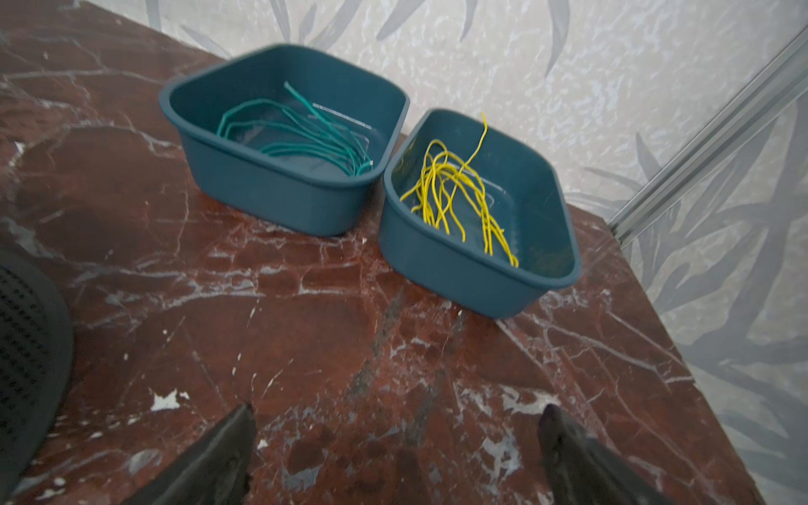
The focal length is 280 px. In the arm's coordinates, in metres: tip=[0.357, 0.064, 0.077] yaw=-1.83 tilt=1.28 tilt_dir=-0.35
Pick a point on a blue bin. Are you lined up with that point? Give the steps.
Blue bin: pixel (444, 264)
Going straight down, the gripper lands at: (349, 471)
Gap right in the picture: about 0.051 m
Gap up in the picture: about 0.110 m
Picture right, in the arm's axes = (cos(yaw), sin(yaw)) = (cos(-1.83), sin(-1.83)) = (-0.256, -0.967)
Picture up, in the arm's axes = (-sin(yaw), cos(yaw)) = (0.967, -0.256)
Move = gap right * picture right + gap up * picture up = 0.051 * (-0.256, -0.967) + 0.110 * (0.967, -0.256) = (0.093, -0.077) m
Goal = tip + move = (0.357, 0.064) + (0.093, -0.077) = (0.450, -0.013) m
Distance to move = sqrt(0.093^2 + (-0.077)^2) = 0.121 m
Lined up (within 0.02 m)? 0.121 >= 0.02, so no
